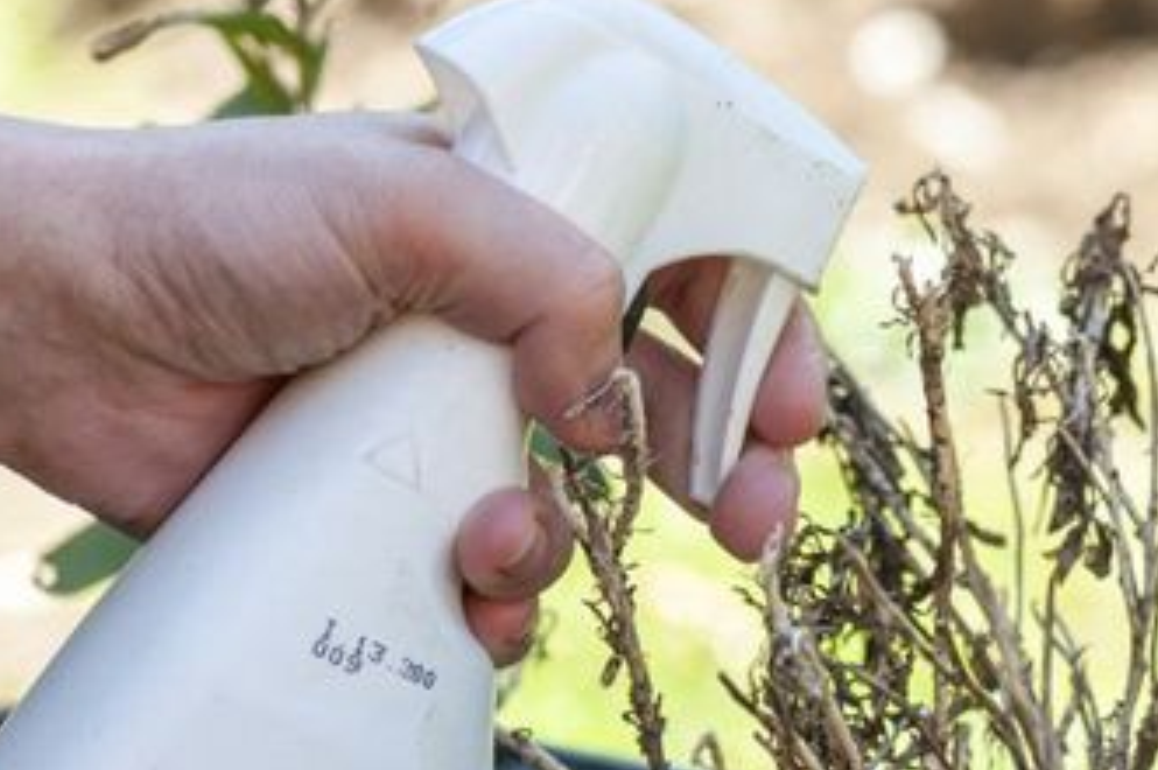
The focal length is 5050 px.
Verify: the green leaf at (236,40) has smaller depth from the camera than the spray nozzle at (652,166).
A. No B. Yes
A
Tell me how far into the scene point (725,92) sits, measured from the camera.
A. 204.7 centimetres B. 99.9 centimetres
B
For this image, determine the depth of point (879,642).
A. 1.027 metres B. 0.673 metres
A
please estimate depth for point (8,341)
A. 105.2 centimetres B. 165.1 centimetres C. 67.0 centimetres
A
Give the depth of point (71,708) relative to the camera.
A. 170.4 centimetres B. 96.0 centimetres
B
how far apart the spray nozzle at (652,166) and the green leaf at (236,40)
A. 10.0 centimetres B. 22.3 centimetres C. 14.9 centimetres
B
